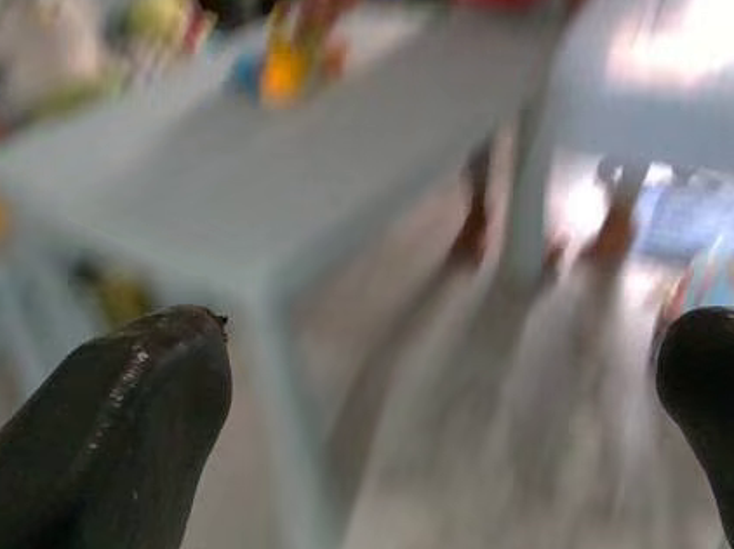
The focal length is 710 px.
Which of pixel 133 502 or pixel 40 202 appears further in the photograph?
pixel 40 202

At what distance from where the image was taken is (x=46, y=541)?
6.1cm

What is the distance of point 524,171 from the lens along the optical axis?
3.838 feet

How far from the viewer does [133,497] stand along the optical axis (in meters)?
0.074

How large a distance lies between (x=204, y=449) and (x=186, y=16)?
1.320m

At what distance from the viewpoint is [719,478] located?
89 millimetres

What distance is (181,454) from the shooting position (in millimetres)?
89

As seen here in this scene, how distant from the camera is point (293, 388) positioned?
73.4 centimetres

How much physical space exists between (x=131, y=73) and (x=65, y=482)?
1.072 m

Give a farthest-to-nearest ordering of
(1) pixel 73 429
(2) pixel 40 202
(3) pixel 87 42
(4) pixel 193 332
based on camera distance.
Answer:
(3) pixel 87 42 > (2) pixel 40 202 > (4) pixel 193 332 > (1) pixel 73 429

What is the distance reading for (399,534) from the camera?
913 mm

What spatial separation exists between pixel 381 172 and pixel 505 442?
45.6 centimetres

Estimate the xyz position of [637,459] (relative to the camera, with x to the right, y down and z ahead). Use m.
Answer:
(0.387, 0.266, 0.984)

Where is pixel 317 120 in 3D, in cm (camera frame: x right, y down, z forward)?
(-6.1, -19.0, 89.7)

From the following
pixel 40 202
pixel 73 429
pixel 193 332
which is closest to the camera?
pixel 73 429

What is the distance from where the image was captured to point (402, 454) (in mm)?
1006

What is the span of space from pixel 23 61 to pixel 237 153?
37.4 centimetres

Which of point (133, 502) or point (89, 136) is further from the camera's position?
point (89, 136)

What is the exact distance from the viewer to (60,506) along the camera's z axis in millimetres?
62

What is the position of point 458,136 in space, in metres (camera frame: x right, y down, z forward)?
(0.111, -0.166, 0.860)

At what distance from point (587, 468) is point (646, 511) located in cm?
9.6

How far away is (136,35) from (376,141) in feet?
2.079
